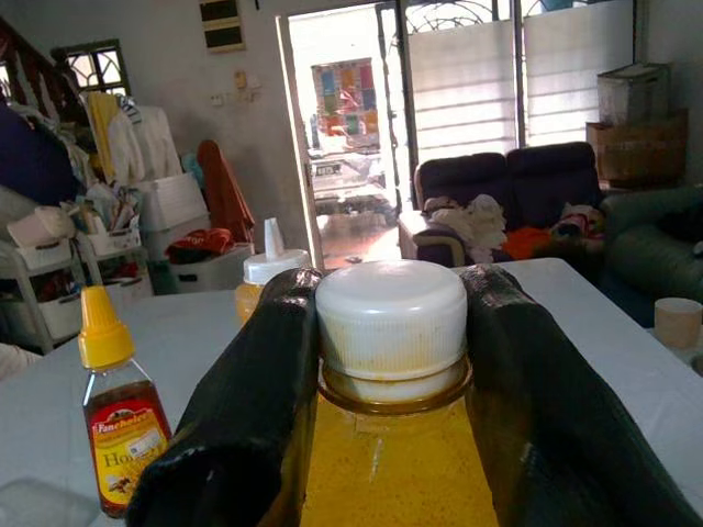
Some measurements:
The spot at (x=416, y=365) sits eight centimetres from the camera.
Looking through the camera, the orange jar near (x=392, y=462) is about eight centimetres away.
In this photo, of the spot at (x=448, y=470) and the spot at (x=37, y=511), the more distant one is the spot at (x=37, y=511).
Of the spot at (x=434, y=266) and the spot at (x=29, y=490), the one sitting further away is the spot at (x=29, y=490).
